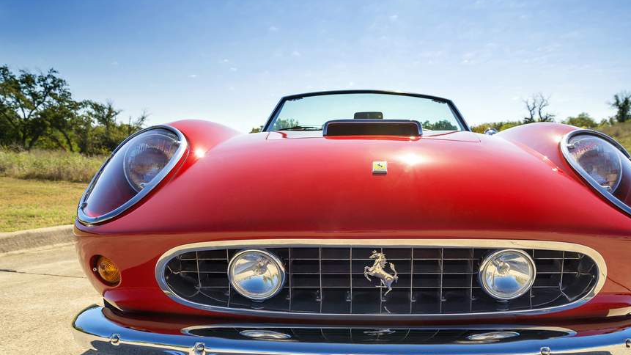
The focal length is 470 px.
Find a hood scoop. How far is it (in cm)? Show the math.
Position in the image: (372, 127)
Edge pixels: (323, 127), (421, 127)
Size in the image = 421 - 323 = 98 px
Real size ~ 35.1 cm
Depth = focal length * real size / size in the image = 470 * 35.1 / 98 = 168.3 cm
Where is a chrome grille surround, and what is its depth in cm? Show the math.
Position in the image: (372, 287)
Edge pixels: (160, 279), (603, 279)
Size in the image = 603 - 160 = 443 px
Real size ~ 112.7 cm
Depth = focal length * real size / size in the image = 470 * 112.7 / 443 = 119.6 cm
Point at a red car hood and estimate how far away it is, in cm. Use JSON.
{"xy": [368, 196], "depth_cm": 118.6}
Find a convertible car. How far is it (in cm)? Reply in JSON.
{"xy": [371, 240], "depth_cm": 113.5}
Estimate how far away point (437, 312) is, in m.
1.186
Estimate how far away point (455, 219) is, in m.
1.152
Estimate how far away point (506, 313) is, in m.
1.197
